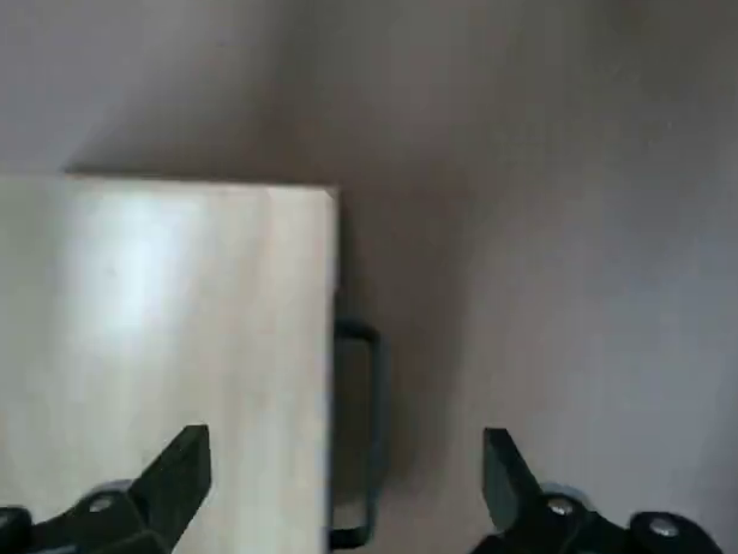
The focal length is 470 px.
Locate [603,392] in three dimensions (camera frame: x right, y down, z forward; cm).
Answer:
(24.8, 12.2, 48.5)

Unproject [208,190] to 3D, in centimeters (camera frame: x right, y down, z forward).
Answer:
(-8.0, -4.3, 23.2)

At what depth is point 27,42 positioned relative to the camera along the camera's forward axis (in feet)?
1.325

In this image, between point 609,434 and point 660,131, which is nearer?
point 660,131

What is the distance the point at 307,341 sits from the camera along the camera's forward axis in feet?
0.827

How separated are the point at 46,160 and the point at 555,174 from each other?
0.469 m

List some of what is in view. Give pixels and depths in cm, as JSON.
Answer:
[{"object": "box-side drawer handle", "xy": [378, 432], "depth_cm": 48.7}]

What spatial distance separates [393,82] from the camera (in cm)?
41.8

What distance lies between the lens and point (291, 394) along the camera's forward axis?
25.8 centimetres

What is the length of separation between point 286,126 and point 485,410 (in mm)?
345

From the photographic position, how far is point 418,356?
472 millimetres

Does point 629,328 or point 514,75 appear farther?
point 629,328

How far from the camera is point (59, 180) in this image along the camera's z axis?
0.225 metres

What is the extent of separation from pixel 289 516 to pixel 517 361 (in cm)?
29.2

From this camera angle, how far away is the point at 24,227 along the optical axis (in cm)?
22.9

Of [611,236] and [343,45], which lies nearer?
[343,45]

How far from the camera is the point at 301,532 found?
27.2 cm

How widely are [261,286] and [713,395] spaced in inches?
19.98
